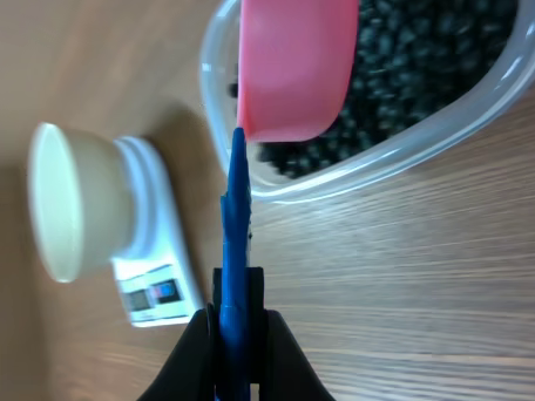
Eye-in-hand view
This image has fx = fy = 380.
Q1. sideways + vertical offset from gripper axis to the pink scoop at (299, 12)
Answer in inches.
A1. Move 0.7 in right and 2.8 in up.

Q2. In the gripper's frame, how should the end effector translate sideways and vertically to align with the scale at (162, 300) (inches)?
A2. It's 3.4 in left and 8.2 in down in the gripper's frame.

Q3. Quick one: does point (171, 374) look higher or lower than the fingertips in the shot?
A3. In the shot, point (171, 374) appears lower than the fingertips.

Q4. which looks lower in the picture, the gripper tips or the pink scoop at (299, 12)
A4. The gripper tips are lower in the picture.

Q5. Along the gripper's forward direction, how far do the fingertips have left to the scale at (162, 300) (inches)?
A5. Roughly 9.9 in.

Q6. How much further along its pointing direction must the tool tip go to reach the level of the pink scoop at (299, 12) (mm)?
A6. About 51 mm along the axis.

